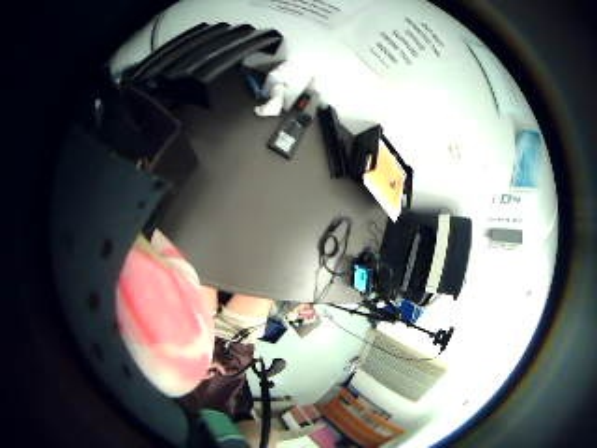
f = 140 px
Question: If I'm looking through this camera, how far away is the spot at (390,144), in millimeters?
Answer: 488 mm

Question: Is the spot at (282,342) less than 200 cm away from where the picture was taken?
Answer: yes

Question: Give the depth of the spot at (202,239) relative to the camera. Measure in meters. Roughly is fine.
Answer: 0.29 m

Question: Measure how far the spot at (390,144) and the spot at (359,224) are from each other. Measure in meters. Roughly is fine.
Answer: 0.37 m

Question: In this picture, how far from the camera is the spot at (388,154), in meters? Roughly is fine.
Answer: 0.49 m

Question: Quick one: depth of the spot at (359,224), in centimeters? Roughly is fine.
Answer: 54 cm

